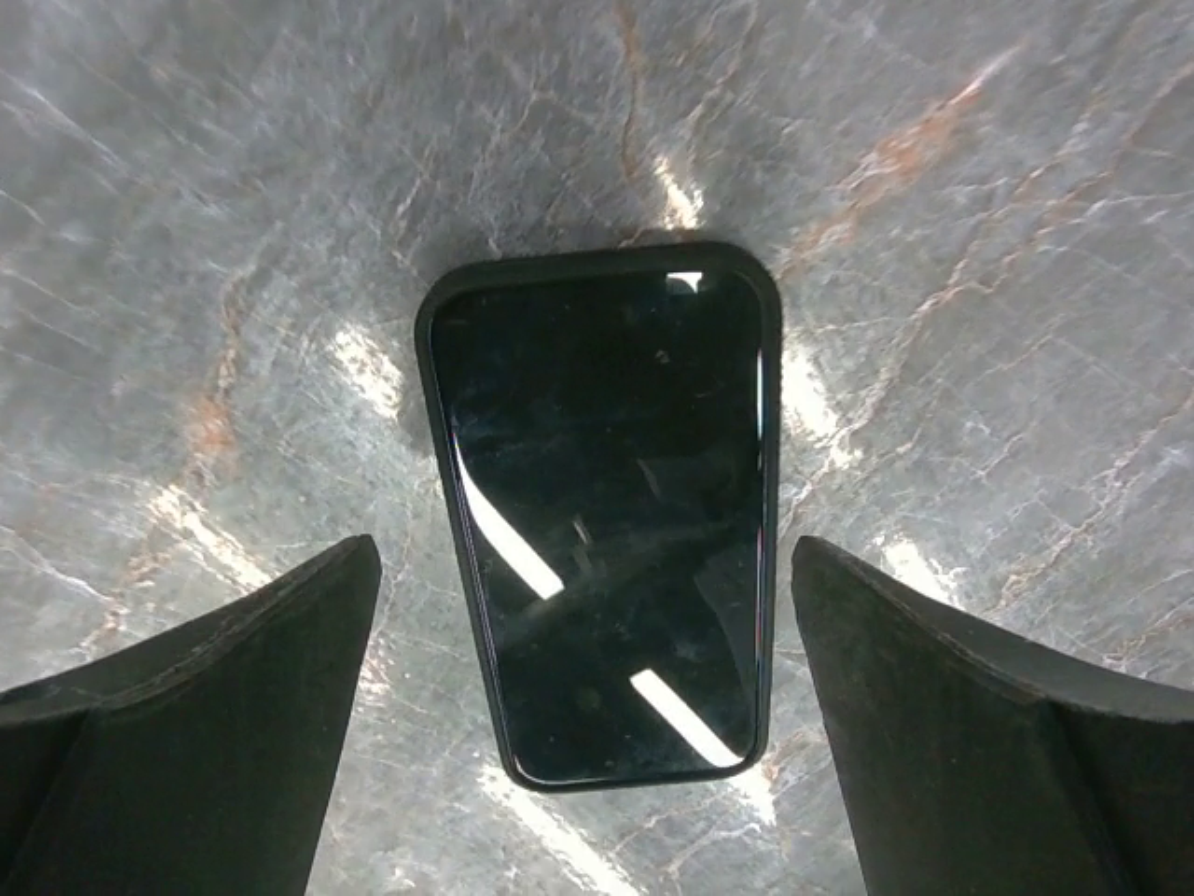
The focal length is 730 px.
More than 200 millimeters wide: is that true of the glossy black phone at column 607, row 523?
No.
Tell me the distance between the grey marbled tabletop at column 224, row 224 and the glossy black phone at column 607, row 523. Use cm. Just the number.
10.4
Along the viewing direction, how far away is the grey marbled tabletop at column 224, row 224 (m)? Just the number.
0.148
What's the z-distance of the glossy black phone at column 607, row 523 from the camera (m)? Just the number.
0.171
